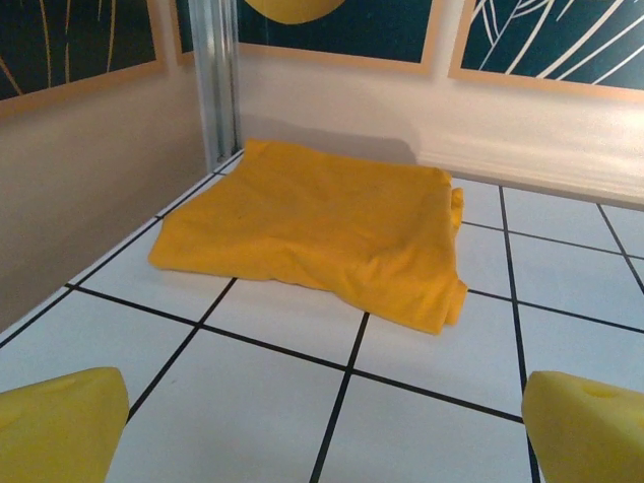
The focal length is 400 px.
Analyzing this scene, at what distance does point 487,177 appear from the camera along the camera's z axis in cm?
46.5

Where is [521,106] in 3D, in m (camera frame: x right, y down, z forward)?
(0.210, -0.143, 0.421)

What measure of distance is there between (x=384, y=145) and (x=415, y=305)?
0.919 feet

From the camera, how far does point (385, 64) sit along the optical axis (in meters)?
0.441

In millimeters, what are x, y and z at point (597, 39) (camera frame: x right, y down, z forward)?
(258, -190, 376)

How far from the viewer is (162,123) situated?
425 millimetres

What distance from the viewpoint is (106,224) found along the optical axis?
0.374m

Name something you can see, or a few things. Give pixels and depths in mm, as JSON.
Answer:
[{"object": "metal post", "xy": [213, 74], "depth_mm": 474}]

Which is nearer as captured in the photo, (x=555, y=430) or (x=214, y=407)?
(x=555, y=430)

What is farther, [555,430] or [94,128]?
[94,128]

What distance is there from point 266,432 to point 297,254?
10.9cm

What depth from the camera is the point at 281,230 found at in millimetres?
281

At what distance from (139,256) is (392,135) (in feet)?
1.018

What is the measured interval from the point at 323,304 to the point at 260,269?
0.050 m

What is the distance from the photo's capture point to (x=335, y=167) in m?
0.391

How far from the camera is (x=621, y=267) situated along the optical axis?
0.334 meters

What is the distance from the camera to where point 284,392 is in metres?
0.219

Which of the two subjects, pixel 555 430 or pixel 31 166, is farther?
pixel 31 166
